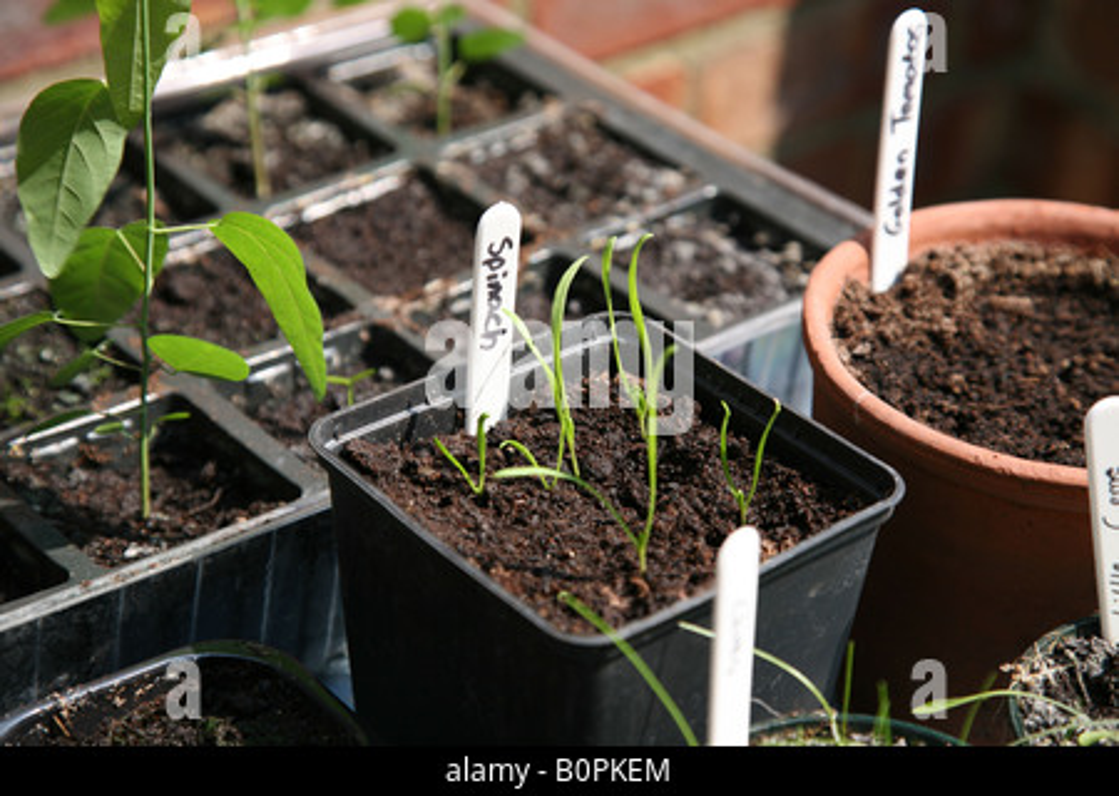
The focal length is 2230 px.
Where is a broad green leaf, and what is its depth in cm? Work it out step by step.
Position in the image: (65, 165)
Endpoints: (46, 274), (83, 80)
Apparent span = sqrt((83 - 46)**2 + (274 - 80)**2) = 197 px
Real span ~ 4.4 cm
Distance from the camera = focal length * real span / apparent span = 2230 * 4.4 / 197 = 49.8 cm
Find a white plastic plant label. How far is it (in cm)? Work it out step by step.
Position in the image: (493, 314)
Endpoints: (486, 426), (501, 202)
Apparent span = sqrt((501 - 486)**2 + (426 - 202)**2) = 225 px
Real span ~ 5.0 cm
Distance from the camera = focal length * real span / apparent span = 2230 * 5.0 / 225 = 49.6 cm
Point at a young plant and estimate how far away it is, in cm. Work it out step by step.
Position in the image: (757, 461)
Endpoints: (739, 523), (774, 399)
Apparent span = sqrt((774 - 739)**2 + (523 - 399)**2) = 129 px
Real span ~ 2.9 cm
Distance from the camera = focal length * real span / apparent span = 2230 * 2.9 / 129 = 50.1 cm
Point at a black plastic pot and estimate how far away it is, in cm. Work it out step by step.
Position in the image: (545, 670)
Endpoints: (346, 615), (864, 565)
Apparent span = sqrt((864 - 346)**2 + (615 - 565)**2) = 520 px
Real span ~ 11.1 cm
Distance from the camera = focal length * real span / apparent span = 2230 * 11.1 / 520 = 47.6 cm
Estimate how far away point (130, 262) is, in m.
0.538
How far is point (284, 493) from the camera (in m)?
0.564
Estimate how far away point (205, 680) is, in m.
0.508
